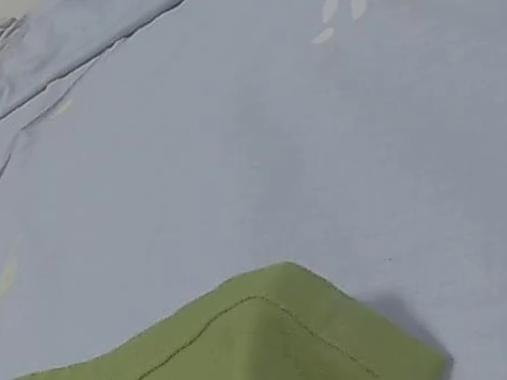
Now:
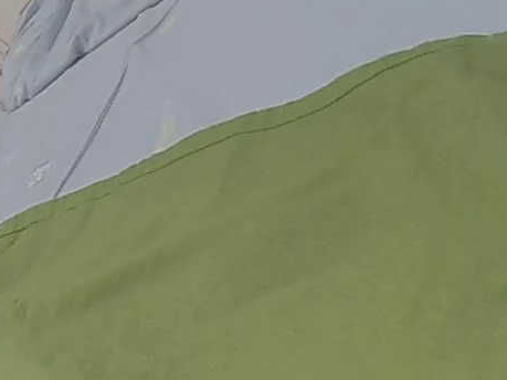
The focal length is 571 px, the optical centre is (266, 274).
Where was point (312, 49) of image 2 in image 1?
[183, 198]
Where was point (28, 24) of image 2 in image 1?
out of view
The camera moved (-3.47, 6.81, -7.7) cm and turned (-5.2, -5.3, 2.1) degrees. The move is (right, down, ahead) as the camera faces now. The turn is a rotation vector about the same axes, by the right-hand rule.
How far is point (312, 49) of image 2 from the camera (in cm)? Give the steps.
In image 1: (183, 198)
Lens distortion: too large to triangulate
Depth ≈ 27.3 cm
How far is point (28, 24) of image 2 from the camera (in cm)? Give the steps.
In image 1: out of view, so can't triangulate
Depth ≈ 106.1 cm
